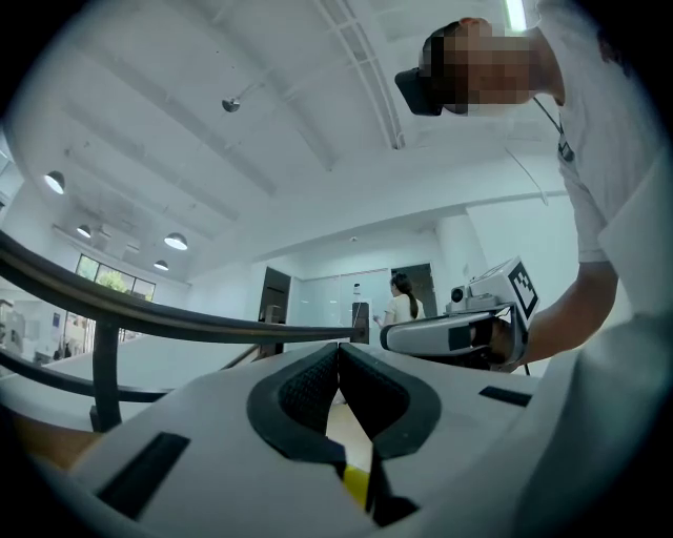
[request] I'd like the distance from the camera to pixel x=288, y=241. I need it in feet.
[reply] ~9.6 feet
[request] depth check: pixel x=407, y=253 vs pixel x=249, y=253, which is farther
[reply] pixel x=407, y=253
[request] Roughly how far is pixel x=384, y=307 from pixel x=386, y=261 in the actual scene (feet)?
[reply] ~4.3 feet
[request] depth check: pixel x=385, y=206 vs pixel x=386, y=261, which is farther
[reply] pixel x=386, y=261
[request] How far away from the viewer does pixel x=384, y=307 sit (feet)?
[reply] ~13.5 feet
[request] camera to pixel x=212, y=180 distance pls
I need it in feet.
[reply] ~10.3 feet
